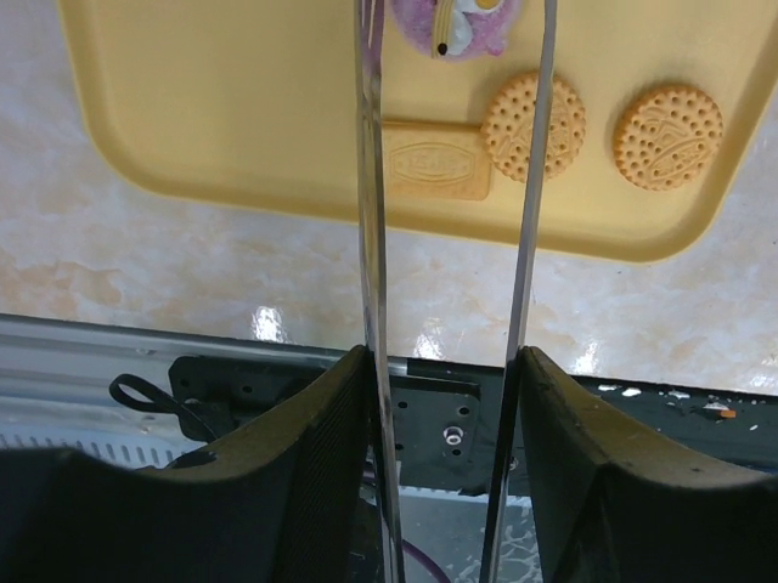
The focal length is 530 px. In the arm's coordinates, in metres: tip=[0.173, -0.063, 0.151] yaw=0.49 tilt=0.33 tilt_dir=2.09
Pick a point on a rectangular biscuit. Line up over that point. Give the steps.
Rectangular biscuit: at (434, 162)
Where the gripper would land: (447, 195)
Gap right in the picture ≈ -0.007 m
Gap up in the picture ≈ 0.017 m
Picture right, in the arm's axes = (cos(yaw), sin(yaw)) = (cos(0.49), sin(0.49)) = (0.882, 0.471)
Picture up, in the arm's axes = (-sin(yaw), cos(yaw)) = (-0.471, 0.882)
Move = gap right * picture right + gap up * picture up = -0.007 * (0.882, 0.471) + 0.017 * (-0.471, 0.882) = (-0.014, 0.012) m
Target = tip + move = (0.173, -0.063) + (-0.014, 0.012) = (0.159, -0.051) m
Length of the move = sqrt((-0.014)^2 + 0.012^2) = 0.018 m
Lined up before the move (within 0.02 m)? 0.018 < 0.02, so yes
